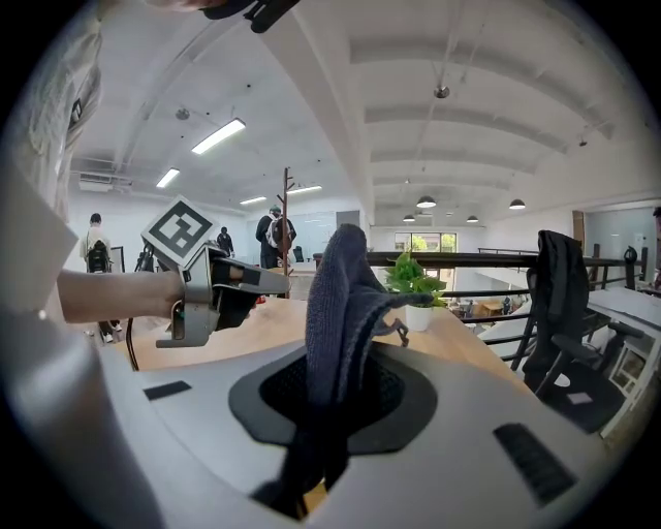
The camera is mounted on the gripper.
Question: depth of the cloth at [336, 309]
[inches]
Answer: 3.0 in.

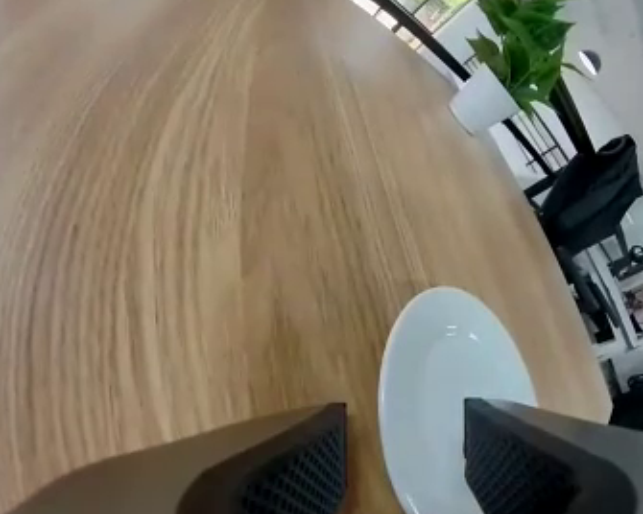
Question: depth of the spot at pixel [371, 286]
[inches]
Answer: 5.8 in.

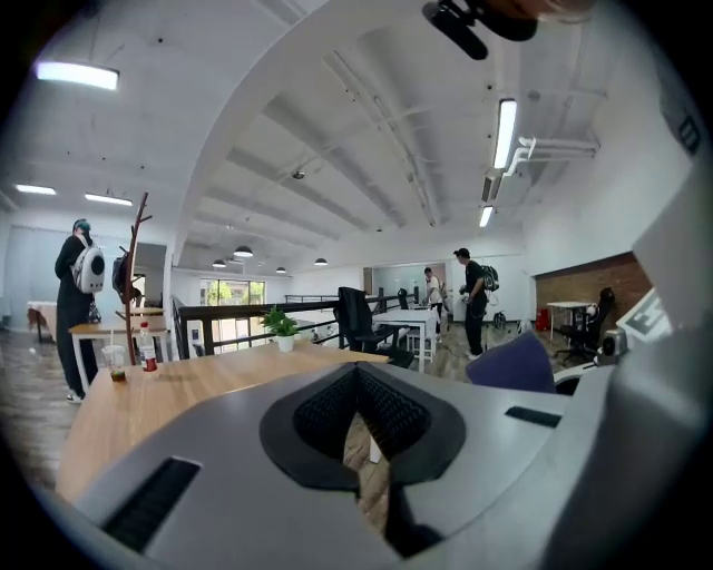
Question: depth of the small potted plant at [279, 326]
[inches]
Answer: 35.2 in.

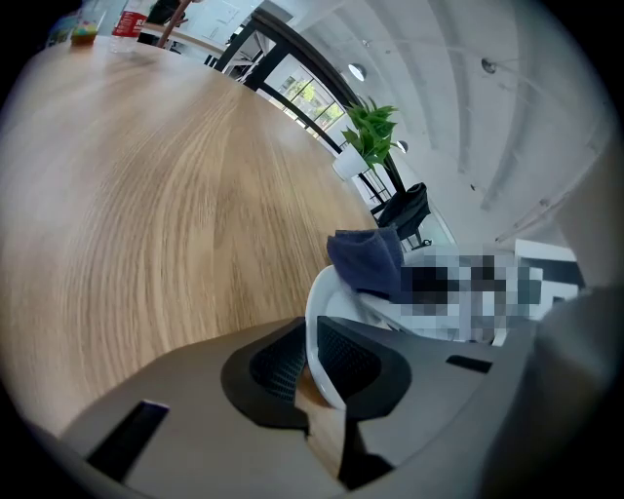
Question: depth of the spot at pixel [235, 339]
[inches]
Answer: 2.6 in.

